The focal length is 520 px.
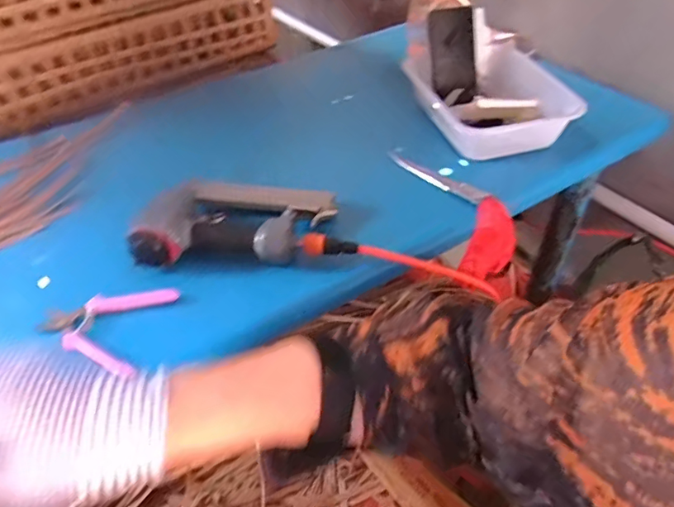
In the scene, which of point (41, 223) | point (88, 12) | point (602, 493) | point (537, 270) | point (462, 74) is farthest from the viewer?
point (537, 270)

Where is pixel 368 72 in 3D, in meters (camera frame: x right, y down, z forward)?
(0.067, -0.381, 1.092)

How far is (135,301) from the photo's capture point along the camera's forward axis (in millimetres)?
600

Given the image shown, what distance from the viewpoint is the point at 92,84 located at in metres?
1.037

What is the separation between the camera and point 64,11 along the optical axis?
3.091 ft

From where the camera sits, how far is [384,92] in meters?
1.104

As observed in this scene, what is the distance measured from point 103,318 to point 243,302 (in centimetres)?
15.7

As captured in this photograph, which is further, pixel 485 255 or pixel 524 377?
pixel 485 255

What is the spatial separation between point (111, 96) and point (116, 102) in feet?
0.058

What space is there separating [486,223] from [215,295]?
37.7 centimetres

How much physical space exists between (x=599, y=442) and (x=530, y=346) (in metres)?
0.068

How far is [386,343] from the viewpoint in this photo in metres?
0.343

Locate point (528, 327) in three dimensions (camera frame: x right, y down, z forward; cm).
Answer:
(10.9, 4.3, 29.3)

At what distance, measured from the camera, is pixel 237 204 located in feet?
2.346

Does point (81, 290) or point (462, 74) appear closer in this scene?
point (81, 290)

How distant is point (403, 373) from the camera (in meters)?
0.332

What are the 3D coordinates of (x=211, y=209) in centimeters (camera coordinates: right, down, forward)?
(-16.9, -5.9, 69.9)

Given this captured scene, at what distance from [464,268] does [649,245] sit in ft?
1.520

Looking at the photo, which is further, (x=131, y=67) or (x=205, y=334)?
(x=131, y=67)

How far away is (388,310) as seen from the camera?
0.367 meters

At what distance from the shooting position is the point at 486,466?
0.342 meters

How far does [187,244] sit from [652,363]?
20.83 inches

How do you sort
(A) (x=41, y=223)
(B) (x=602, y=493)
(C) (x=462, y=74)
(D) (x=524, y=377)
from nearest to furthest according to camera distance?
(B) (x=602, y=493)
(D) (x=524, y=377)
(A) (x=41, y=223)
(C) (x=462, y=74)
